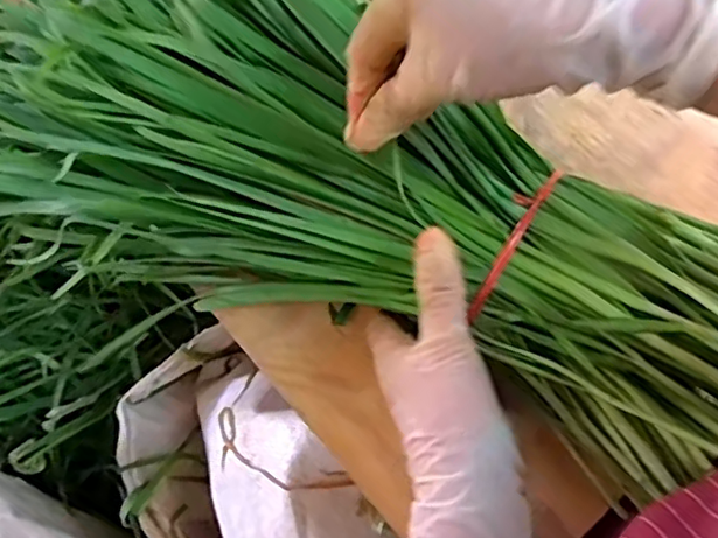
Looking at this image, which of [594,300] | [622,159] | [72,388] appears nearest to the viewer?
[594,300]

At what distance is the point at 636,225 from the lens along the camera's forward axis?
0.32 m

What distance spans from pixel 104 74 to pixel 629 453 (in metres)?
0.34

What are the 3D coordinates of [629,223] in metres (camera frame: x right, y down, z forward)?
(0.133, -0.022, 0.323)

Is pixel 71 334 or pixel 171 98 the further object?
pixel 71 334

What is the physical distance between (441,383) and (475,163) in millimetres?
119

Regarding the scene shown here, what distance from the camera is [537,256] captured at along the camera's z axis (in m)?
0.32

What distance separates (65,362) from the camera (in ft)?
2.04

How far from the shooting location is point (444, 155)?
0.34m

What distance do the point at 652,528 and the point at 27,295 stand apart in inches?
22.22

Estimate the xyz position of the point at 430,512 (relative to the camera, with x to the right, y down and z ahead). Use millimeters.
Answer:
(30, 101, 274)

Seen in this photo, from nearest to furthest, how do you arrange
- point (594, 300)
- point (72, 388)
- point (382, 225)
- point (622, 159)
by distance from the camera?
point (594, 300), point (382, 225), point (622, 159), point (72, 388)

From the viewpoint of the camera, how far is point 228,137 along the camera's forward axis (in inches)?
14.19

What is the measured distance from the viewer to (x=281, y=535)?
1.325 ft

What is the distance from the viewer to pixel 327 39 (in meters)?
0.38

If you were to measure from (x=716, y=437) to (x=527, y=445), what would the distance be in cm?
9.6

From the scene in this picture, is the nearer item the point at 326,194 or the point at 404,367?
the point at 404,367

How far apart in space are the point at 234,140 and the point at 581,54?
0.18 m

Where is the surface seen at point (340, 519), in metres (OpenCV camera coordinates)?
(-0.010, 0.151, 0.404)

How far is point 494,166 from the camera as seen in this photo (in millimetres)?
346

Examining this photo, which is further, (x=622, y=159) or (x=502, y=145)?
(x=622, y=159)

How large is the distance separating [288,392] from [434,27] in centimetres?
22.4

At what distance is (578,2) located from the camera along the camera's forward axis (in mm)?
244
